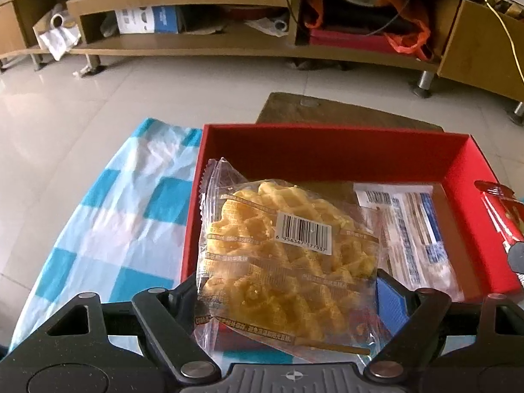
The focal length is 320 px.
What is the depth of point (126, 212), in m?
0.290
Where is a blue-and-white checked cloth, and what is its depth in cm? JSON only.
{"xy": [121, 243], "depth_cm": 27.0}
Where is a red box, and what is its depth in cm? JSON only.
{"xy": [286, 151], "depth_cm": 30.5}
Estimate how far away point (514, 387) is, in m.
0.045
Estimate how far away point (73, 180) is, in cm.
63.8
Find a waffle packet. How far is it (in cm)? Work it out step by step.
Position in the image: (288, 262)
Edge pixels: (200, 238), (375, 294)
Size in the image = √((375 − 200)² + (294 − 238)²) = 184 px
Real size ≈ 7.8 cm
Distance = focal length × real size ÷ size in the image = 320 × 7.8 ÷ 184 = 13.6 cm
